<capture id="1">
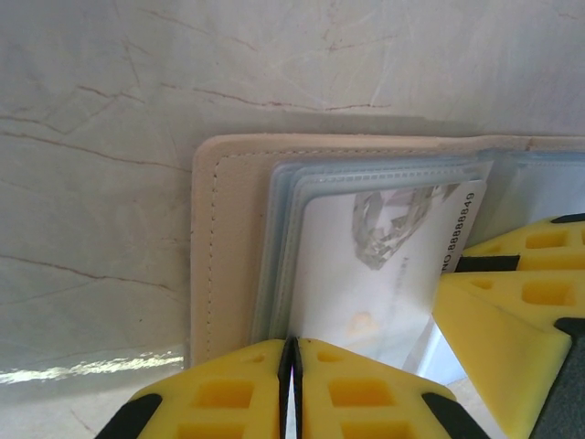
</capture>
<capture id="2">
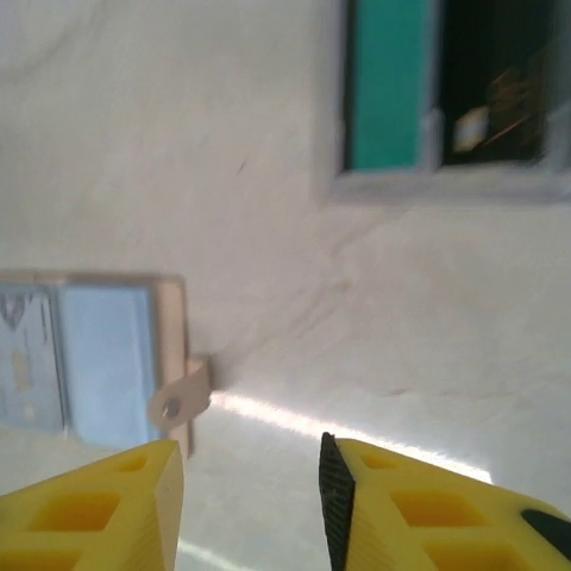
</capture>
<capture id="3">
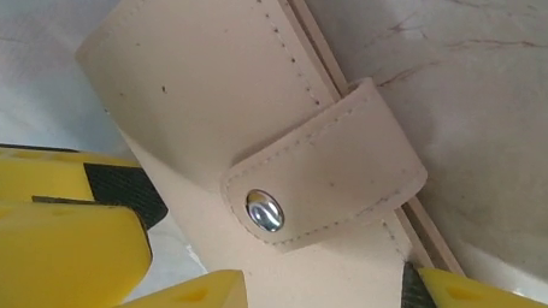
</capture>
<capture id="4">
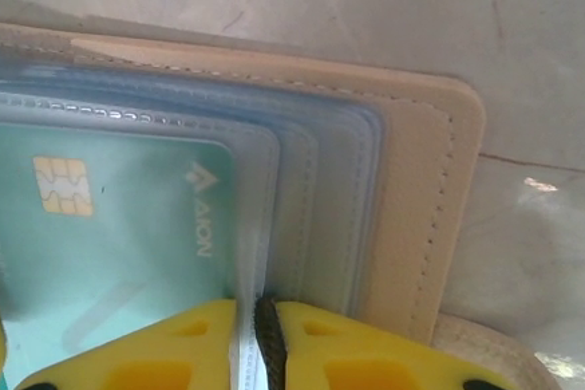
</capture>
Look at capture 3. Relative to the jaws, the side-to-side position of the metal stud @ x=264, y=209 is 1.3 cm left.
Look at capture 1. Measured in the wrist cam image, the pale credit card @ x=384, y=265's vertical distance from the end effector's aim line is 2.0 cm up.
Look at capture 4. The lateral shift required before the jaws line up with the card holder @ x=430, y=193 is 2.4 cm right.
